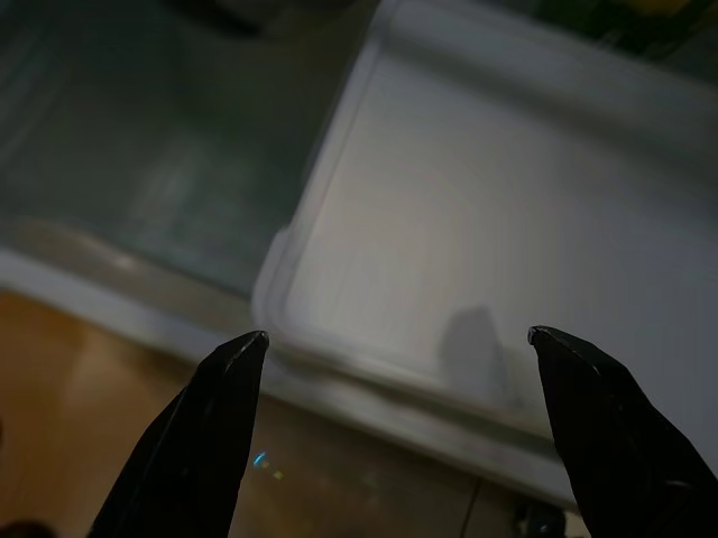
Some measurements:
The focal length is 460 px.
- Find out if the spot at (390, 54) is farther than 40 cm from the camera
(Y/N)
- N
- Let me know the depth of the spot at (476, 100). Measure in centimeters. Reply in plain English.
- About 19.3 cm from the camera.
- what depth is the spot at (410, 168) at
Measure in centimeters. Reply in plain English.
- The spot at (410, 168) sits about 17.9 cm away.
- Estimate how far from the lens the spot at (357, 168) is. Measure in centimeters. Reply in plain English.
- 17.7 cm, roughly.
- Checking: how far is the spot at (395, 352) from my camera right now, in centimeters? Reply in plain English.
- Around 15.5 cm.
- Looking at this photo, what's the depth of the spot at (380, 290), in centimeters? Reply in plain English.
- Estimated at 16.2 cm.
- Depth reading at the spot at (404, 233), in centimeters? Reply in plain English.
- Around 16.9 cm.
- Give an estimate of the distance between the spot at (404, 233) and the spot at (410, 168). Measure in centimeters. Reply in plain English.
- approx 2.8 cm
